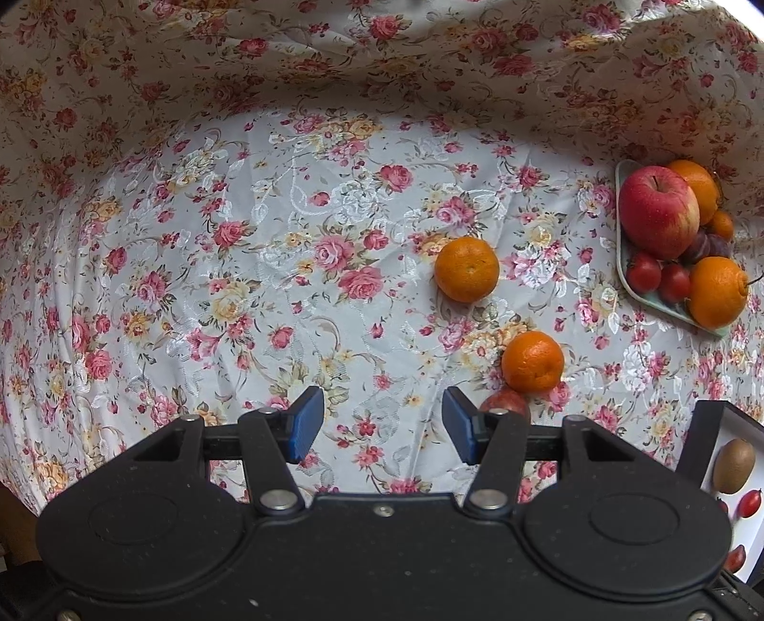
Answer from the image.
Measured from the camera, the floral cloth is ten inches away.
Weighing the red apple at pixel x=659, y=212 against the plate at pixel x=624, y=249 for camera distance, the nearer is the red apple.
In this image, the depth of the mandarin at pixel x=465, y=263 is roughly nine inches.
